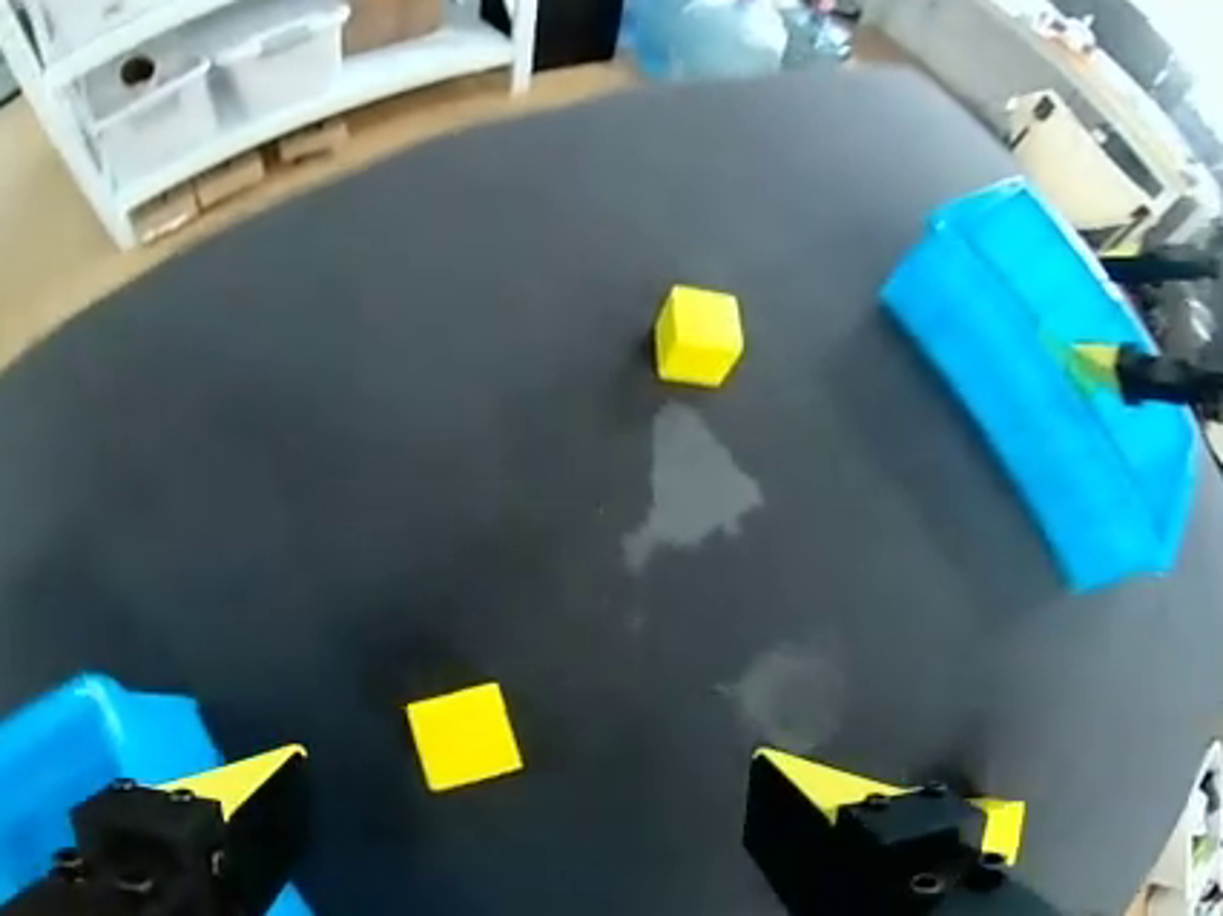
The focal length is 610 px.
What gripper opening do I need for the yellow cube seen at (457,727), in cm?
3.2 cm.
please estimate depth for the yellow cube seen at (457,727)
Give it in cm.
18.9 cm.
